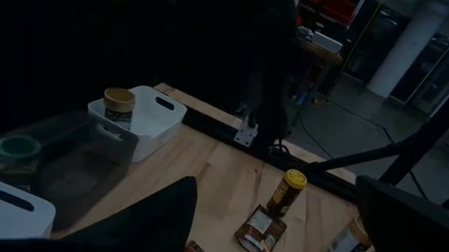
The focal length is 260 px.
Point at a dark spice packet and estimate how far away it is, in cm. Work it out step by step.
Position in the image: (258, 234)
Edge pixels: (245, 221), (275, 243)
Span in the image = sqrt((275 - 245)^2 + (243 - 221)^2) = 37 px
Actual span: about 7.4 cm
Depth = focal length * actual span / span in the image = 260 * 7.4 / 37 = 52.0 cm
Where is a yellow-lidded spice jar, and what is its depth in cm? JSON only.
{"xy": [291, 185], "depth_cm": 53.9}
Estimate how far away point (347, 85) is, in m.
5.67
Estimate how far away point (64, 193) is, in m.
0.43
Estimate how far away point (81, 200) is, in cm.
39.0
